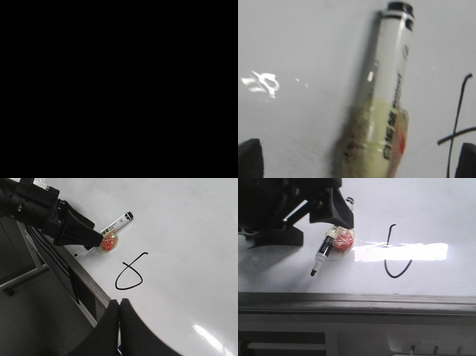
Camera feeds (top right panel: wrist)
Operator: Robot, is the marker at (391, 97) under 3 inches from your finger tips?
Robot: Yep
